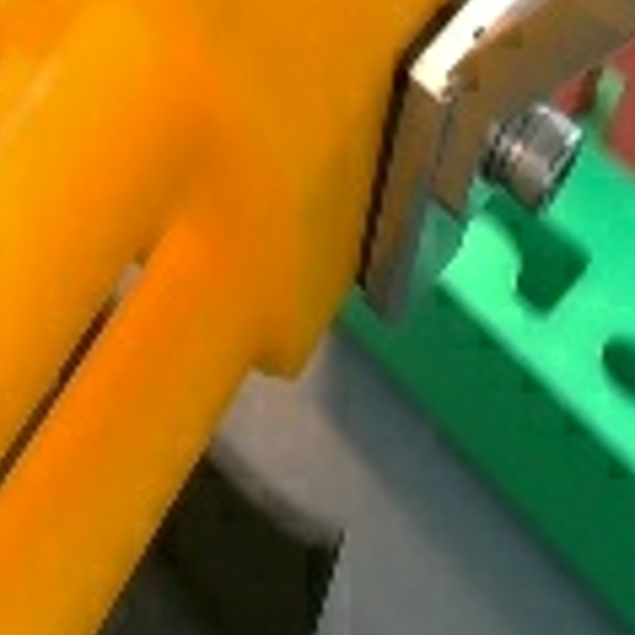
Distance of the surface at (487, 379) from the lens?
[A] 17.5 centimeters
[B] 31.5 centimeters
B
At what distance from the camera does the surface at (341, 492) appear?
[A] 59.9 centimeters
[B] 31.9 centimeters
B
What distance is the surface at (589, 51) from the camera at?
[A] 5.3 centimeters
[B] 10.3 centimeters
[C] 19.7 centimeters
B
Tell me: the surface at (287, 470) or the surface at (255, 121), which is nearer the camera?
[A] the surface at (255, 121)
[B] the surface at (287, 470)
A
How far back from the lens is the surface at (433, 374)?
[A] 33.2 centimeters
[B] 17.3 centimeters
A
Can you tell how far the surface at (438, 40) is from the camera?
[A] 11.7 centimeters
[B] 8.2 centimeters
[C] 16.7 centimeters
A
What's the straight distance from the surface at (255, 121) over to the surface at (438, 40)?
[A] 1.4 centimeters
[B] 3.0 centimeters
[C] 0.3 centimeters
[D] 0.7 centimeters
B
